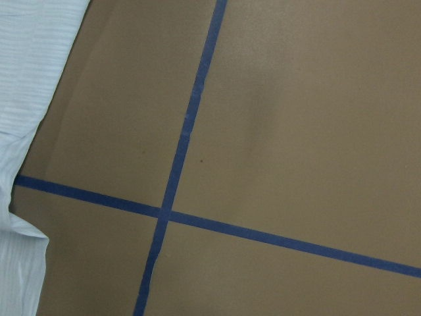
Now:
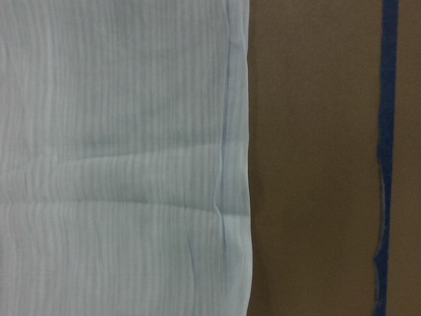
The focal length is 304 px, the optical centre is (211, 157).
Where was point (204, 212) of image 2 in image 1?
out of view
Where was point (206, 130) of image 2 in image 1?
out of view
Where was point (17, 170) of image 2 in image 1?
out of view
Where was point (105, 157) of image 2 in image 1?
out of view
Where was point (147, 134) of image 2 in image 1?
out of view
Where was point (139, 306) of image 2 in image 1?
out of view
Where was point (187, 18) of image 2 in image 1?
out of view
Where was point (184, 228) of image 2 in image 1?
out of view
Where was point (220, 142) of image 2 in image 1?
out of view
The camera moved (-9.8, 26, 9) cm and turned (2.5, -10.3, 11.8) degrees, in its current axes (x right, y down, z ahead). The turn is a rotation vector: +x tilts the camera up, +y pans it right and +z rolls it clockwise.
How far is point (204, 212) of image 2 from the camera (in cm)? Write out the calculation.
Match in image 1: out of view, so can't triangulate
Depth by eye ≈ 19.3 cm
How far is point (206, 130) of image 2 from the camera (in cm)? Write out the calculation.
Match in image 1: out of view, so can't triangulate
Depth by eye ≈ 19.5 cm
